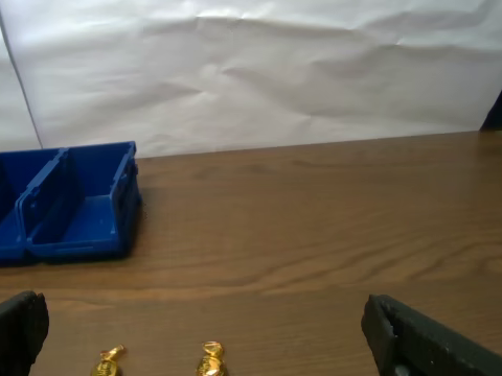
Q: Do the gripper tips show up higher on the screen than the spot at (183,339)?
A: yes
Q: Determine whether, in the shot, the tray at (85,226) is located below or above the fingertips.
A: above
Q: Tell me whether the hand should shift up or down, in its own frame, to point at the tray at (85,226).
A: down
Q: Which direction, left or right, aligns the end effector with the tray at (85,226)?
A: left
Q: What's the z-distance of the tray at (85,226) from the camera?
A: 43.8 centimeters
